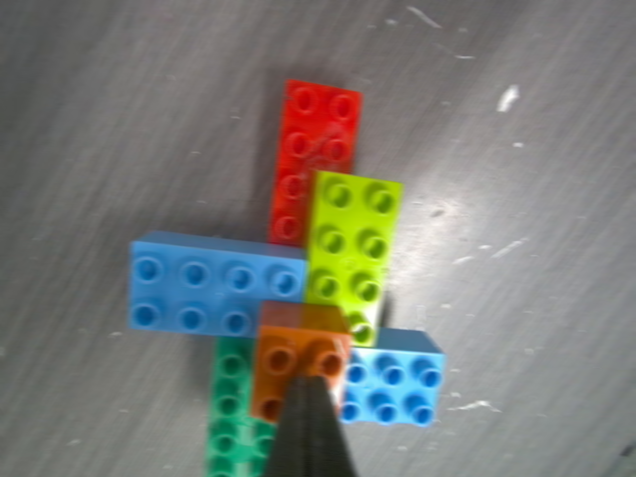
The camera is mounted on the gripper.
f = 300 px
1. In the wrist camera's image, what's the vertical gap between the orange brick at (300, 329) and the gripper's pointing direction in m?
up by 0.02
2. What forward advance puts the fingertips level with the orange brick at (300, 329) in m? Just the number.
0.01
